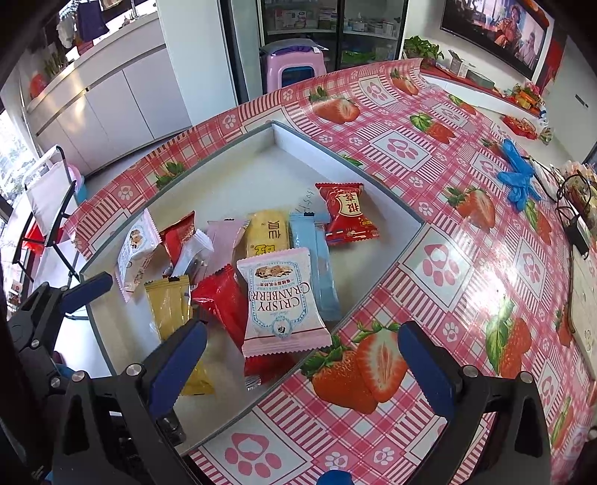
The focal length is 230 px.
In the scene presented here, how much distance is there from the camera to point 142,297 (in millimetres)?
184

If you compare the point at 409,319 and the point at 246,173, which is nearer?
the point at 409,319

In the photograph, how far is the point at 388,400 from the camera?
0.491ft

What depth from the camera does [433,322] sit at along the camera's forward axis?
176 mm

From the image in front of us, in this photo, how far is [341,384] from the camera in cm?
15.8

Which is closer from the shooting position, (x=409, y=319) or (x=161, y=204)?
(x=409, y=319)

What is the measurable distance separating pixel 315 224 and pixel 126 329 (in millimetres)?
211

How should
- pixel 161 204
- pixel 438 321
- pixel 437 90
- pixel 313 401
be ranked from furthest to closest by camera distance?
pixel 437 90, pixel 161 204, pixel 438 321, pixel 313 401

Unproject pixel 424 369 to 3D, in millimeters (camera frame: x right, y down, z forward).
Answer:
(48, 45, 73)

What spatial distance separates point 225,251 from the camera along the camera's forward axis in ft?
0.598

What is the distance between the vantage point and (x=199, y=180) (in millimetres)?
226

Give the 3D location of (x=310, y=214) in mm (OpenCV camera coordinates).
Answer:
(8, -37, 207)

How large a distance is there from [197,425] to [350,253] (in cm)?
20.3

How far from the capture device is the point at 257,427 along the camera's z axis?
0.464 ft

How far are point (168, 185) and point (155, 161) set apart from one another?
4.2 cm

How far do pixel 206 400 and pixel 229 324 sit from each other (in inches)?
2.88

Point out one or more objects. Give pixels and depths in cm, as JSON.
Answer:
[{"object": "glossy red-checked strawberry tablecloth", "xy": [466, 239], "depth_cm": 21.2}]

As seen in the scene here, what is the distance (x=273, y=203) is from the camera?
8.91 inches
